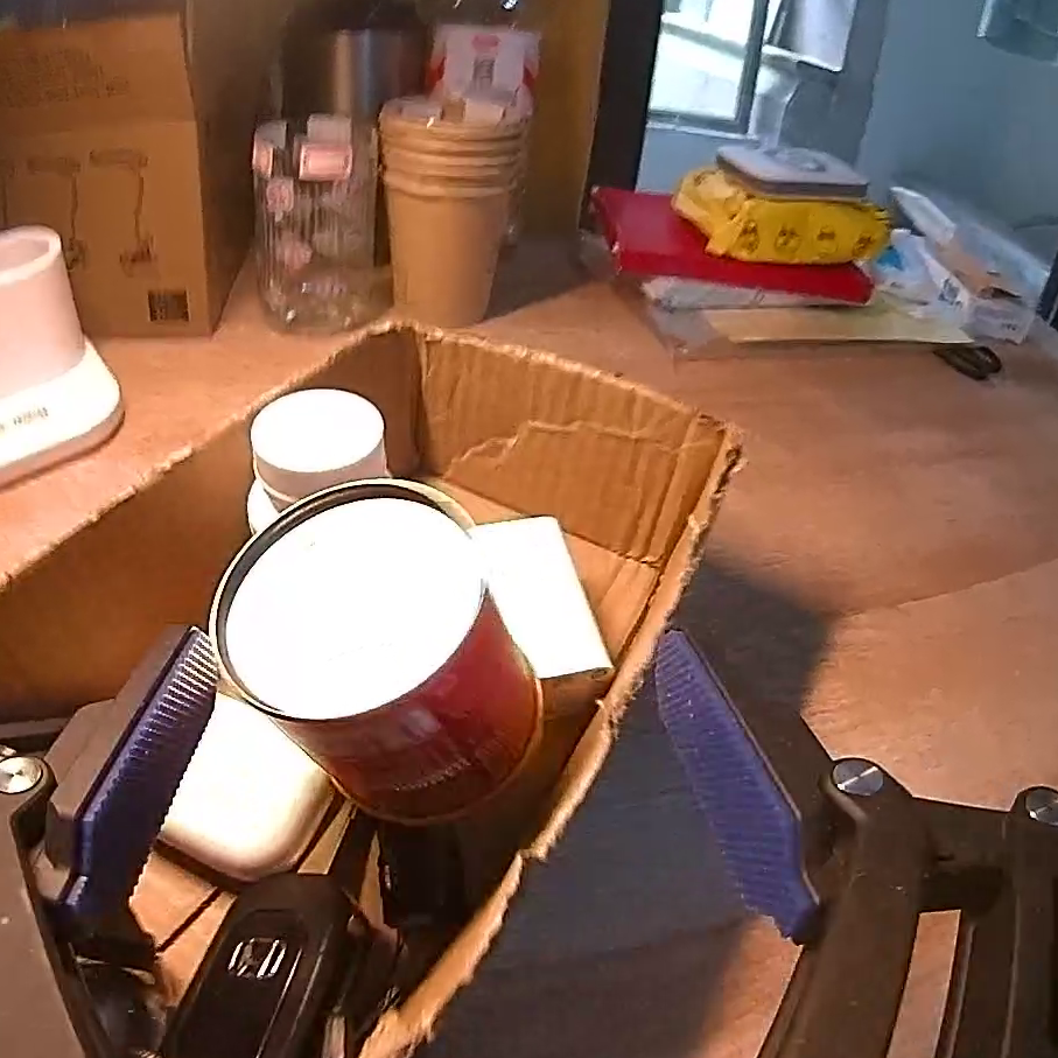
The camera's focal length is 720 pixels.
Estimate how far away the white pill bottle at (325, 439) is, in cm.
18.3
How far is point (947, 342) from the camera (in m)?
0.40
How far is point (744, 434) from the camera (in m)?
0.32
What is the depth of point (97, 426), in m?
0.29
